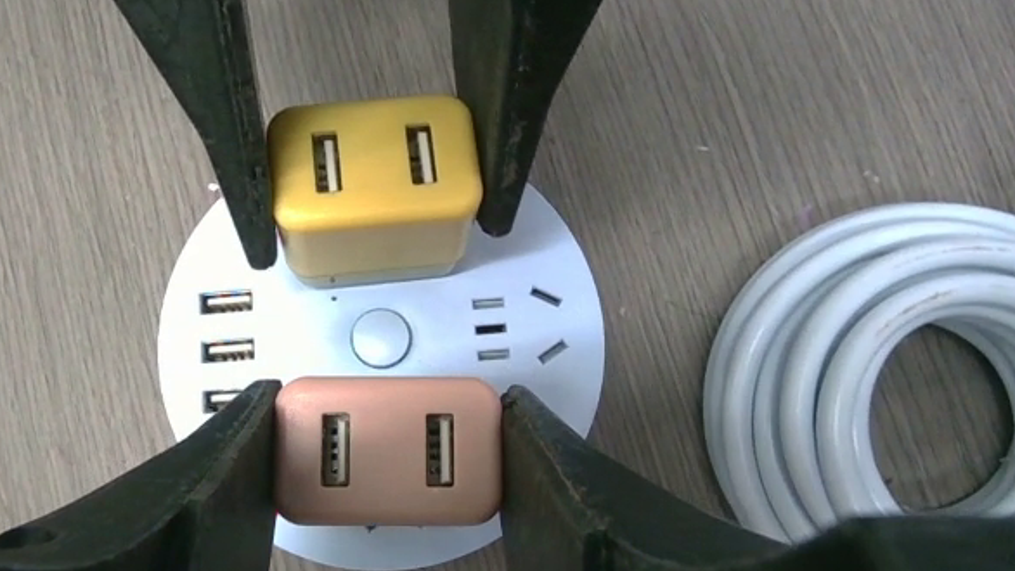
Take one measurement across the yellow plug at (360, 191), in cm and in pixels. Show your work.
Actual size ≈ 3.8 cm
Opposite edges: (274, 199), (478, 181)
Apparent size = √((478 − 274)² + (199 − 181)²) = 205 px
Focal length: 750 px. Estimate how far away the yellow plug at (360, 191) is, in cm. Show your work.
Distance = focal length × actual size ÷ apparent size = 750 × 3.8 ÷ 205 = 13.9 cm
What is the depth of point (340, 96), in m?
0.22
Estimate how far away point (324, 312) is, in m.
0.18
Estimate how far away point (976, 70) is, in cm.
21.4
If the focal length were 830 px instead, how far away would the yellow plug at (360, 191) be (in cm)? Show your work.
Distance = focal length × actual size ÷ apparent size = 830 × 3.8 ÷ 205 = 15.4 cm
